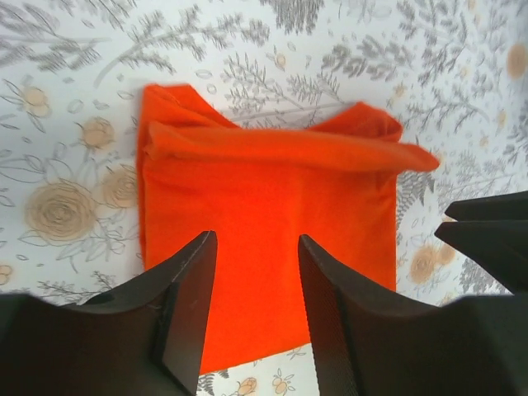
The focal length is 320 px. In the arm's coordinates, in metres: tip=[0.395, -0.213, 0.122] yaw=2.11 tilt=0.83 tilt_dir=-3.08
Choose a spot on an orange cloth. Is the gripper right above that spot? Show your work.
Orange cloth: at (262, 187)
Where the gripper would land: (205, 211)
Offset right in the image ≈ 0.042 m
Offset up in the image ≈ 0.013 m
Image right, in the arm's axes = (cos(yaw), sin(yaw)) = (cos(2.11), sin(2.11)) = (-0.513, 0.858)
Image up, in the arm's axes = (-sin(yaw), cos(yaw)) = (-0.858, -0.513)
Move = offset right × image right + offset up × image up = 0.042 × (-0.513, 0.858) + 0.013 × (-0.858, -0.513) = (-0.033, 0.029) m
New position = tip + move = (0.395, -0.213) + (-0.033, 0.029) = (0.362, -0.184) m
Distance to move = √((-0.033)² + 0.029²) = 0.044 m
Lined up (within 0.02 m)? 0.044 ≥ 0.02, so no
